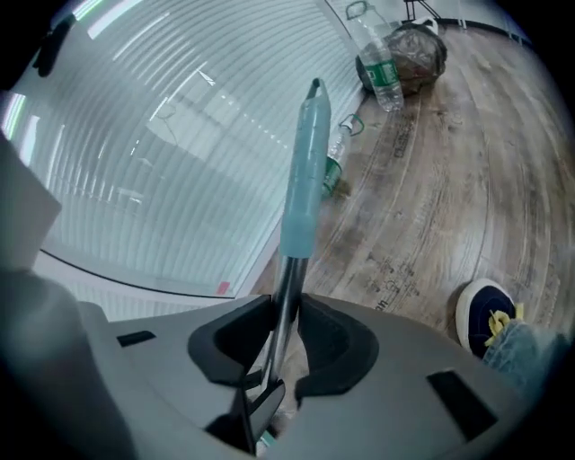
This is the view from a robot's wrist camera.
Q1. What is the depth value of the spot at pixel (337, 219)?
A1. About 0.309 meters.

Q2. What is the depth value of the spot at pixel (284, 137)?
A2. About 0.298 meters.

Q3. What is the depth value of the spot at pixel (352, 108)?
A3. About 0.350 meters.

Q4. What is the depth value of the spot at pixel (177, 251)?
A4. About 0.253 meters.

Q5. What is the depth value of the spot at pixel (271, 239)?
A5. About 0.380 meters.

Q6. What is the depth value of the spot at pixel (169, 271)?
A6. About 0.252 meters.

